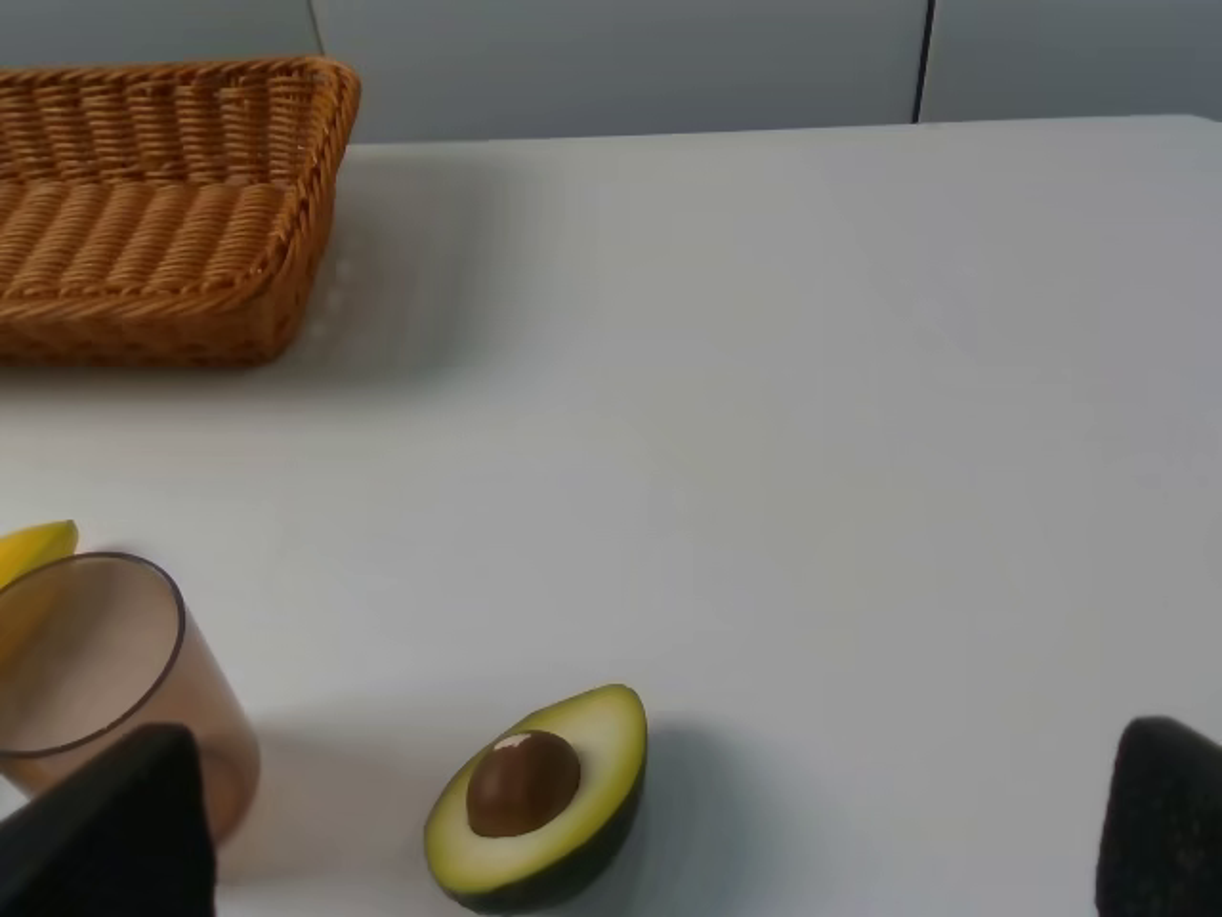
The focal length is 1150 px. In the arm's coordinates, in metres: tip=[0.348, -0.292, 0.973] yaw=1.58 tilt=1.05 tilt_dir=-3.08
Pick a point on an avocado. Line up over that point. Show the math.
Avocado: pixel (531, 820)
Where the gripper would land: below the image
Offset right in the image ≈ -0.048 m
Offset up in the image ≈ 0.080 m
Image right, in the arm's axes = (cos(yaw), sin(yaw)) = (cos(1.58), sin(1.58)) = (-0.009, 1.000)
Image up, in the arm's axes = (-sin(yaw), cos(yaw)) = (-1.000, -0.009)
Move = offset right × image right + offset up × image up = -0.048 × (-0.009, 1.000) + 0.080 × (-1.000, -0.009) = (-0.080, -0.049) m
New position = tip + move = (0.348, -0.292) + (-0.080, -0.049) = (0.268, -0.341) m
Distance to move = √((-0.080)² + (-0.049)²) = 0.094 m
Lined up already (within 0.02 m)? 0.094 ≥ 0.02, so no
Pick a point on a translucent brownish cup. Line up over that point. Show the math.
Translucent brownish cup: pixel (104, 650)
Where the gripper would land: below the image
Offset right in the image ≈ -0.186 m
Offset up in the image ≈ 0.134 m
Image right, in the arm's axes = (cos(yaw), sin(yaw)) = (cos(1.58), sin(1.58)) = (-0.009, 1.000)
Image up, in the arm's axes = (-sin(yaw), cos(yaw)) = (-1.000, -0.009)
Move = offset right × image right + offset up × image up = -0.186 × (-0.009, 1.000) + 0.134 × (-1.000, -0.009) = (-0.132, -0.187) m
New position = tip + move = (0.348, -0.292) + (-0.132, -0.187) = (0.216, -0.479) m
Distance to move = √((-0.132)² + (-0.187)²) = 0.229 m
Lined up already (within 0.02 m)? 0.229 ≥ 0.02, so no
